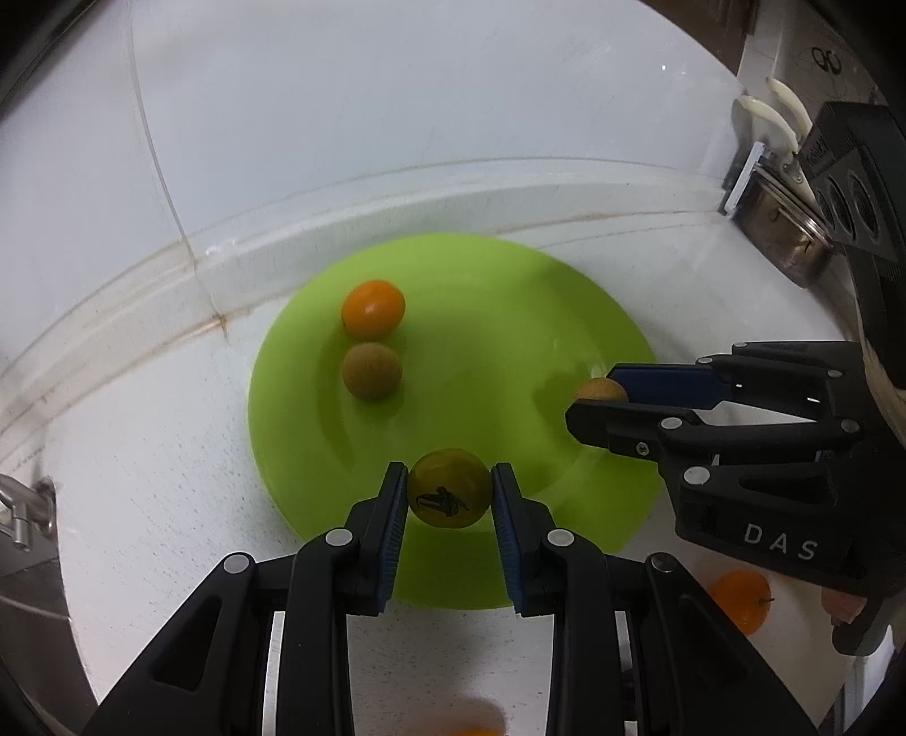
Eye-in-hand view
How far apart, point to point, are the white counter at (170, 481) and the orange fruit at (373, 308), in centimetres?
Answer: 14.9
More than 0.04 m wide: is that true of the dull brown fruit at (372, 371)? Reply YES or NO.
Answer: NO
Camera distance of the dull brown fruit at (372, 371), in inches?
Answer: 6.1
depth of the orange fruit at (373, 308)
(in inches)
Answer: 6.8
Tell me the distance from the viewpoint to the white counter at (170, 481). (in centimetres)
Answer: 13.8
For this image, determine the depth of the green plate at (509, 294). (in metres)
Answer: 0.213
